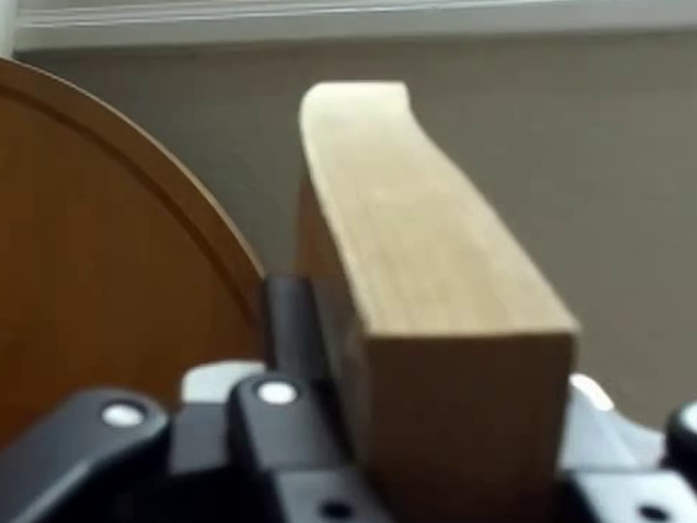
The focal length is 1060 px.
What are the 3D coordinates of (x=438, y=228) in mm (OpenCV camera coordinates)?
(10, -4, 130)

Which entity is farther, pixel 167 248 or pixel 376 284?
pixel 167 248

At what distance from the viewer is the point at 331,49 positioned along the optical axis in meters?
0.85

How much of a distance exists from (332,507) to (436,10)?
758mm

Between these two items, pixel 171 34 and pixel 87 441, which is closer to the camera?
pixel 87 441

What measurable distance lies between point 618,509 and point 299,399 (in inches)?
1.52

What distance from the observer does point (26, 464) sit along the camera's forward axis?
10.7 cm

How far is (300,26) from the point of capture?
0.85 m

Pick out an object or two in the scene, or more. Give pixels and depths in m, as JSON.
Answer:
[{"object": "wooden block", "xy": [431, 236], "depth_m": 0.127}]

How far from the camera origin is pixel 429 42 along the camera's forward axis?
837mm

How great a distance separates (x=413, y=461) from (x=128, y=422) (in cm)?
3.1

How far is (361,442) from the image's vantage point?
4.42 inches

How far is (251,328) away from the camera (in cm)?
74.8

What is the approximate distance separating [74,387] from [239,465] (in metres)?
0.69

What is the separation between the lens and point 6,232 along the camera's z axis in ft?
2.56

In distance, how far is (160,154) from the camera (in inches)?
29.89

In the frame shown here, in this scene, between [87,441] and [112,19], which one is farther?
[112,19]

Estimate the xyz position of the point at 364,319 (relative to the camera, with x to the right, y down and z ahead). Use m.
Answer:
(0.001, 0.006, 0.108)
